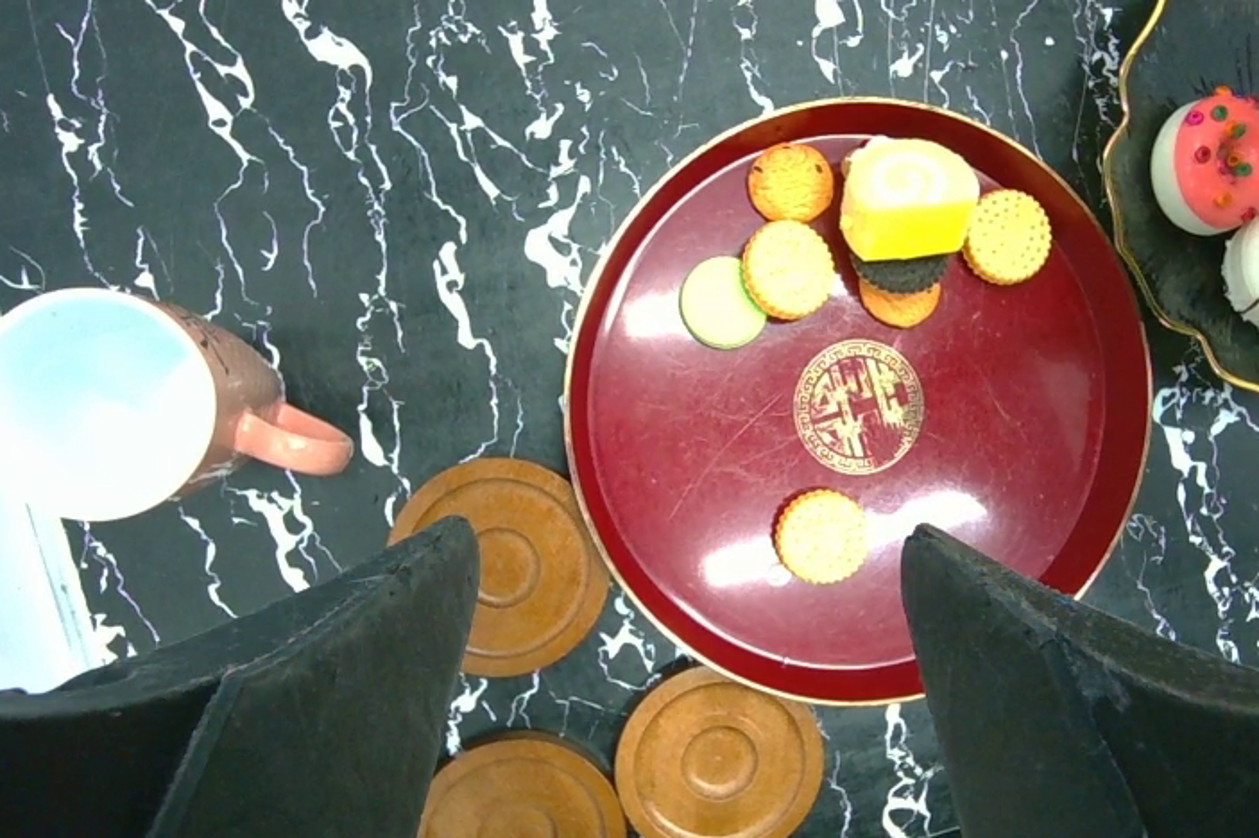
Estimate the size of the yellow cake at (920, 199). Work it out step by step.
True size: about 6.1 cm
Edge pixels: (842, 199), (976, 199)
Size in pixels = 976 - 842 = 134 px
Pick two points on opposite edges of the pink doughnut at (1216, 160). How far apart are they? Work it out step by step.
True size: about 6.7 cm
Edge pixels: (1187, 104), (1246, 221)
Size in pixels = sqrt((1246 - 1187)^2 + (221 - 104)^2) = 131 px
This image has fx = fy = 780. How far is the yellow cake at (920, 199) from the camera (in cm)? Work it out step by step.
Depth = focal length * true size / size in pixels = 780 * 6.1 / 134 = 35.5 cm
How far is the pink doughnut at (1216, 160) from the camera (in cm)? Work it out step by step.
Depth = focal length * true size / size in pixels = 780 * 6.7 / 131 = 39.9 cm
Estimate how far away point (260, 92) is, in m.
0.36
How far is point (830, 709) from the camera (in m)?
0.42
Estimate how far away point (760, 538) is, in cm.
40.3
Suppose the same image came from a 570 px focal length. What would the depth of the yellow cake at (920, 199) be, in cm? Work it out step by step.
Depth = focal length * true size / size in pixels = 570 * 6.1 / 134 = 25.9 cm
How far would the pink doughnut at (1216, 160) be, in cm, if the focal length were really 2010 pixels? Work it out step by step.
Depth = focal length * true size / size in pixels = 2010 * 6.7 / 131 = 102.8 cm
